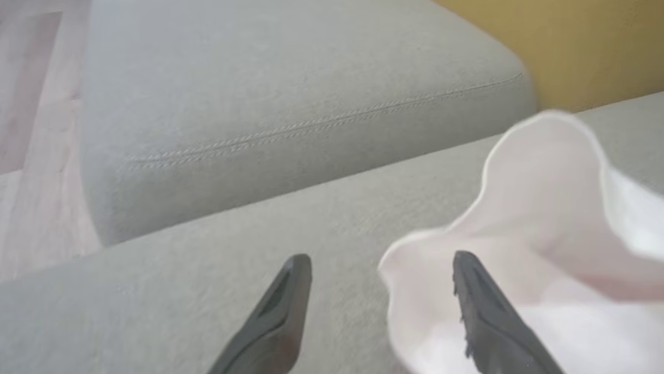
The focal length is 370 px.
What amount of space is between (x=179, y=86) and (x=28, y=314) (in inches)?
10.50

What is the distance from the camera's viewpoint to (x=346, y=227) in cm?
22.1

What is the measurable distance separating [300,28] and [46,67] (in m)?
1.256

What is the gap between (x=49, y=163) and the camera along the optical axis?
0.930 metres

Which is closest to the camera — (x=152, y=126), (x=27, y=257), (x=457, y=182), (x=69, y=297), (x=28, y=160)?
(x=69, y=297)

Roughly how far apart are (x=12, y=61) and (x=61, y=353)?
5.345 feet

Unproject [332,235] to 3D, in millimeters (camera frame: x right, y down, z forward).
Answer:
(0, 29, 217)

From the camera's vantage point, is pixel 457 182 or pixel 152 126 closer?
pixel 457 182

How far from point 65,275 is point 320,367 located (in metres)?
0.161

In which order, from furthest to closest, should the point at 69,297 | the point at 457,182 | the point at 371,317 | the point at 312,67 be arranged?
the point at 312,67 > the point at 457,182 > the point at 69,297 > the point at 371,317

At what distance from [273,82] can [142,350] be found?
0.301 m

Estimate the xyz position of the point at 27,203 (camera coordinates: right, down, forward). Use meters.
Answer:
(-0.631, 0.037, 0.826)

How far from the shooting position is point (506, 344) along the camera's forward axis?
0.068 metres

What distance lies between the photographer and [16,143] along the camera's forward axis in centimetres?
99.8

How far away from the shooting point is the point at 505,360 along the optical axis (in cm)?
6.7

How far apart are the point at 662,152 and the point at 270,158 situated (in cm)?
33.8

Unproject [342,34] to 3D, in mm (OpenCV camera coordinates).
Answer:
(15, -185, 474)

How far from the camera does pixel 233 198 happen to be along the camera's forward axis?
370 mm

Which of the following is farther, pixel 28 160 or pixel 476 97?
pixel 28 160

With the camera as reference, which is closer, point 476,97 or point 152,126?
point 152,126

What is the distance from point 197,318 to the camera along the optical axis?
0.584ft

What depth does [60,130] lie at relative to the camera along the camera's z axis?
103.9cm

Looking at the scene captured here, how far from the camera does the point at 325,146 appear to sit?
39.2cm
